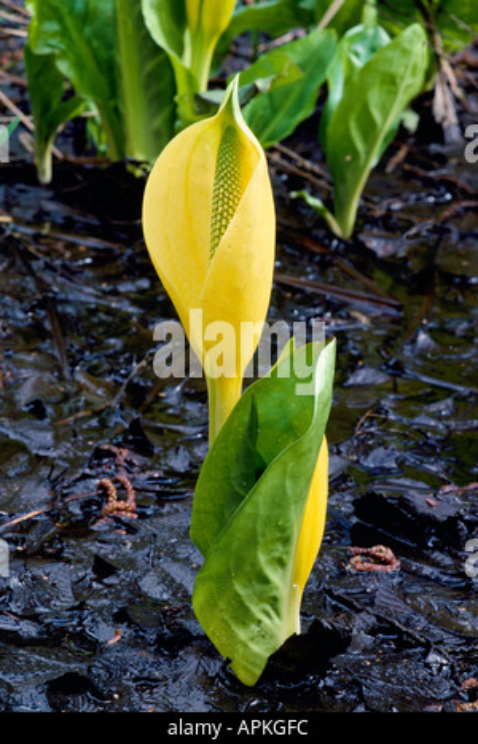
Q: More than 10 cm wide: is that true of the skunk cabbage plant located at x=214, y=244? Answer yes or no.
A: no
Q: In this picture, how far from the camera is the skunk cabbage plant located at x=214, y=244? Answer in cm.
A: 63.2 cm
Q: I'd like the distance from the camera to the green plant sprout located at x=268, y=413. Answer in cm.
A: 65.3 cm
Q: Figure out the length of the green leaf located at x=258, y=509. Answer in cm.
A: 15.9 cm
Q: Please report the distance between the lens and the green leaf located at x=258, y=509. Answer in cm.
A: 61.8 cm
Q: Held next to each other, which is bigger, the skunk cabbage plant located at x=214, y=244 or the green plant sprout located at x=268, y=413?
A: the green plant sprout
